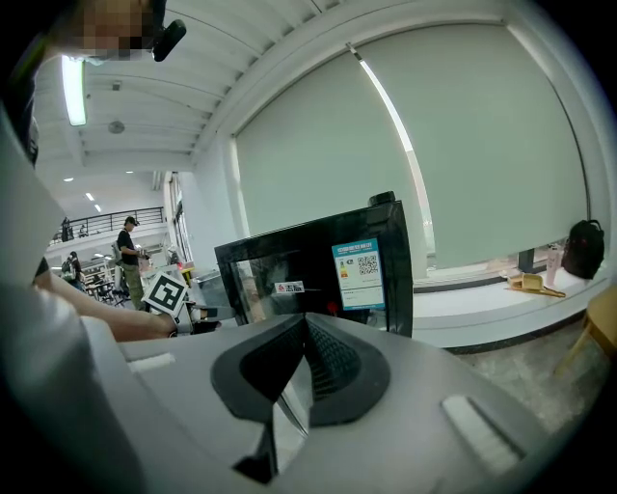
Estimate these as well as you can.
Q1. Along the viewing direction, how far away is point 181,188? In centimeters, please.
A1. I'd estimate 270.1 centimeters.

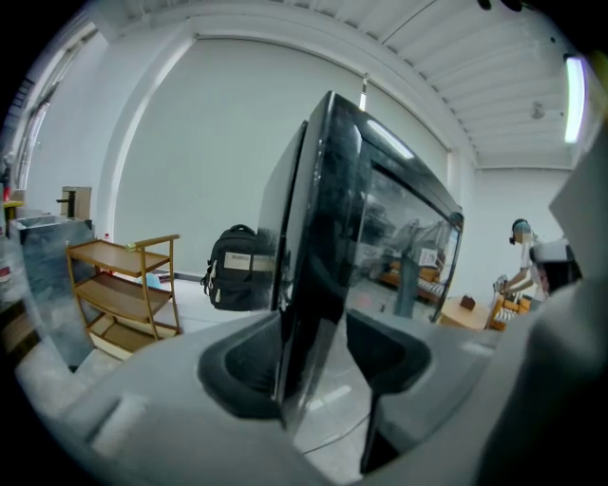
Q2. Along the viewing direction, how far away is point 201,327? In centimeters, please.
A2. I'd estimate 67.6 centimeters.

